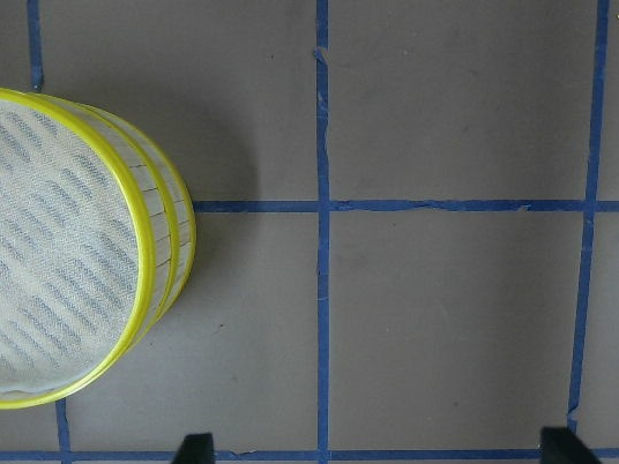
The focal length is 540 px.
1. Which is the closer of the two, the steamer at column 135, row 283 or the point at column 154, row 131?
the steamer at column 135, row 283
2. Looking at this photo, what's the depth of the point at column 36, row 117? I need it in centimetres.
~36.6 centimetres
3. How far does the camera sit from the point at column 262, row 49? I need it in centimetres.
~45.9 centimetres
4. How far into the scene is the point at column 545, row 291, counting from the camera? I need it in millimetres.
~477 millimetres
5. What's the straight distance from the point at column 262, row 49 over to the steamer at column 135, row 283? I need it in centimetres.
~22.0 centimetres
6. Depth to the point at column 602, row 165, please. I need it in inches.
~18.1 inches
